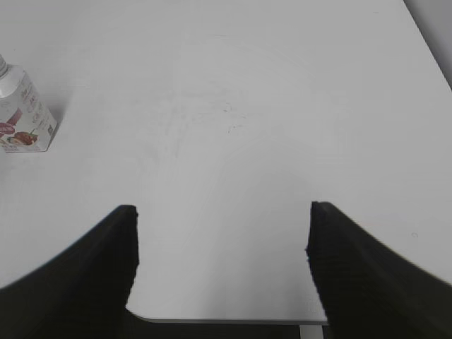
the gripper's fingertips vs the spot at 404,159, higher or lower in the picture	lower
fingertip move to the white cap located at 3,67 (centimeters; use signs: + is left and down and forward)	[23, -1, 29]
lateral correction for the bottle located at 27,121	left
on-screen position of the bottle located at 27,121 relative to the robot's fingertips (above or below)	above
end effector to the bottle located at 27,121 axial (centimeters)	30
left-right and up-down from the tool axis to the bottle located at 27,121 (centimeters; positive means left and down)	[23, 6]
